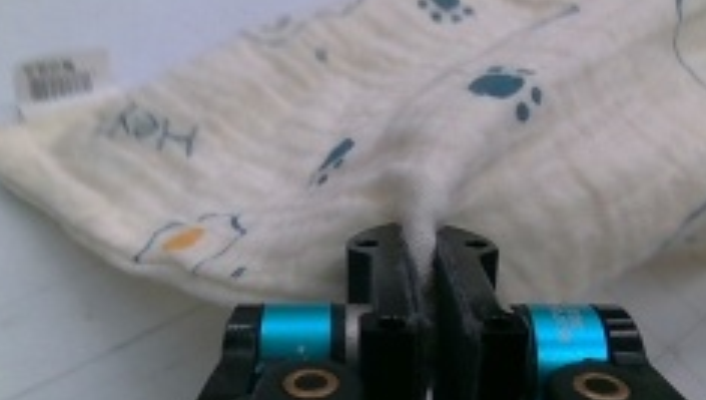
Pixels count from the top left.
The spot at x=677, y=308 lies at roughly 0.200 m from the camera.
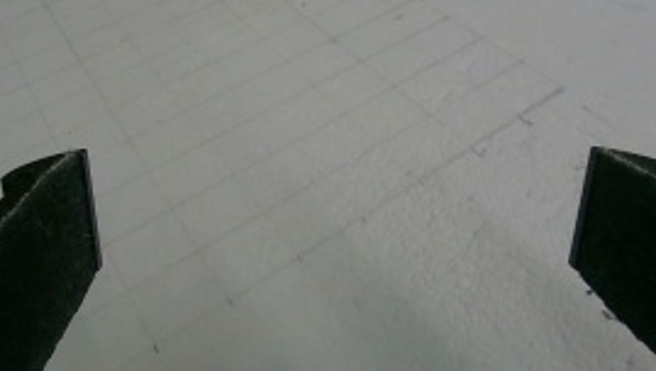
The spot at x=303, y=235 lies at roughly 0.165 m from the camera.
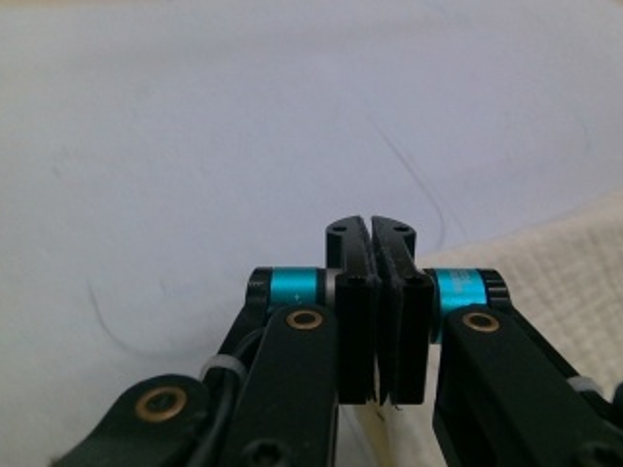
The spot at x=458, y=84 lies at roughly 0.258 m from the camera.
